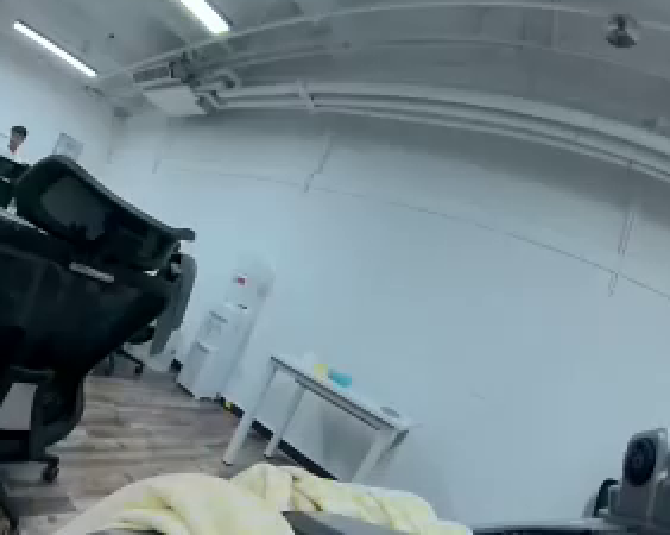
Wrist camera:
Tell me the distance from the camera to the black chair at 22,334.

1.9 feet

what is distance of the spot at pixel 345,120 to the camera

11.3 feet

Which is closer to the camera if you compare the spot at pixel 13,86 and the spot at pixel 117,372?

the spot at pixel 117,372

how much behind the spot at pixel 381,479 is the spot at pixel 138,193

7.3 feet

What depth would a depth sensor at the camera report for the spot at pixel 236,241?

11.3 feet

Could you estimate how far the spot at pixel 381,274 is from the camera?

9.2 feet

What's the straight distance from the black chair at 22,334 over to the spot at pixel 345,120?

11.0 feet

